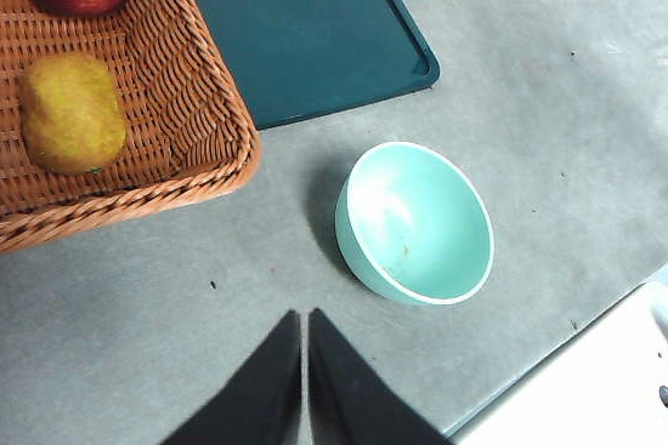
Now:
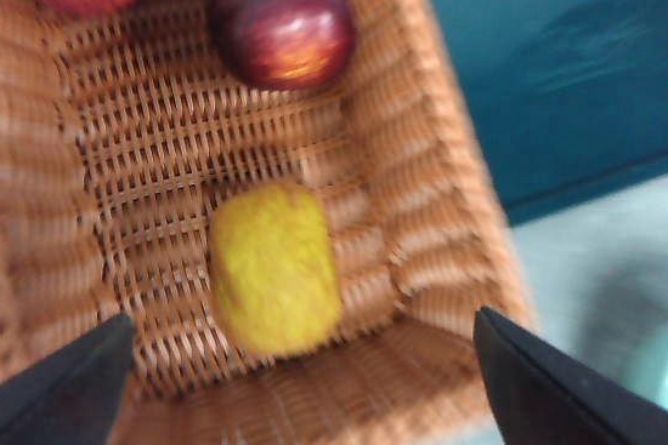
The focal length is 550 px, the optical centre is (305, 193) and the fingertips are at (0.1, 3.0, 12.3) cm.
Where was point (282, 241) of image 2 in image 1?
[80, 77]
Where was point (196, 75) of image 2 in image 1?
[8, 10]
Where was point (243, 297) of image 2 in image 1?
[51, 112]
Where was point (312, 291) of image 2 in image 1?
[105, 113]
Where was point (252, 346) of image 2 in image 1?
[58, 151]
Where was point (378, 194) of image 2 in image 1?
[156, 93]
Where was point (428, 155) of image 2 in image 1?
[186, 48]
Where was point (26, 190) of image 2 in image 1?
out of view
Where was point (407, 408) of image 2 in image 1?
[178, 181]
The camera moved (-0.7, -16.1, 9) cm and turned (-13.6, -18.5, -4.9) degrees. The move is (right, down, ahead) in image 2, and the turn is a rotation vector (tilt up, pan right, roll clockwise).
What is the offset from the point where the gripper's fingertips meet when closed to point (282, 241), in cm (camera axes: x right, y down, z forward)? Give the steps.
Match in image 1: (80, 77)
Lens distortion: small
Without the rotation = (80, 77) rotated by (13.6, 18.5, 4.9) degrees = (276, -68)
Parallax in y = -68 - 241 = -309 px
Pixels from centre = -68 - 193 = -261 px
Depth = (focal length · move down - pixels from centre · move ahead) / parallax = (550 · (-16.1) - (-261) · 9) / (-309) = (-8855 - (-2349)) / (-309) = -6506 / (-309) = 21.1 cm
Right of the camera = (x - centre x) · depth / focal length = (282 - 305) · 21.1 / 550 = -0.9 cm
Down from the camera = (y - centre y) · depth / focal length = (241 - 193) · 21.1 / 550 = 1.8 cm
Offset = (right, down, depth) - fingertips = (-0.9, 1.8, 21.1) - (0.1, 3.0, 12.3) = (-1.0, -1.2, 8.8) cm
Between the fingers? no
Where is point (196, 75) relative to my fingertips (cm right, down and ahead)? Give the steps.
Match in image 1: (8, 10)
Lens distortion: small
Without the rotation = (8, 10) rotated by (13.6, 18.5, 4.9) degrees = (211, -138)
Parallax in y = -138 - 75 = -213 px
Pixels from centre = -138 - 193 = -331 px
Depth = (focal length · move down - pixels from centre · move ahead) / parallax = (550 · (-16.1) - (-331) · 9) / (-213) = (-8855 - (-2979)) / (-213) = -5876 / (-213) = 27.6 cm
Right of the camera = (x - centre x) · depth / focal length = (196 - 305) · 27.6 / 550 = -5.5 cm
Down from the camera = (y - centre y) · depth / focal length = (75 - 193) · 27.6 / 550 = -5.9 cm
Offset = (right, down, depth) - fingertips = (-5.5, -5.9, 27.6) - (0.1, 3.0, 12.3) = (-5.6, -8.9, 15.3) cm
Between the fingers? no
